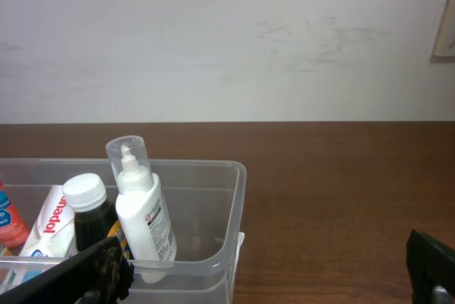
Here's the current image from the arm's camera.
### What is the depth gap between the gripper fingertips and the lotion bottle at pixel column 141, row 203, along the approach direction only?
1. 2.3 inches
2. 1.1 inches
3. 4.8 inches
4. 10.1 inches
3. 4.8 inches

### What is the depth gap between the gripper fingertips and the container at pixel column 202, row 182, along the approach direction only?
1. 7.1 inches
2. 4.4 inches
1. 7.1 inches

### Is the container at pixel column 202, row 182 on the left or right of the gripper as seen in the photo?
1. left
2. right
1. left

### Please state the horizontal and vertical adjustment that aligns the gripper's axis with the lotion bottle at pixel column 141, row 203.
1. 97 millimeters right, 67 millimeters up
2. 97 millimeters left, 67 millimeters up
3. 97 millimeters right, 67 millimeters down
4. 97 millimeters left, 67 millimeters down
4. 97 millimeters left, 67 millimeters down

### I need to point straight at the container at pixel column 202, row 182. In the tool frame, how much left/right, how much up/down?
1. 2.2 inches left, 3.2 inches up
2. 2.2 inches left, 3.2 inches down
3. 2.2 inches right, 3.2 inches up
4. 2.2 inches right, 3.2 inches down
2. 2.2 inches left, 3.2 inches down

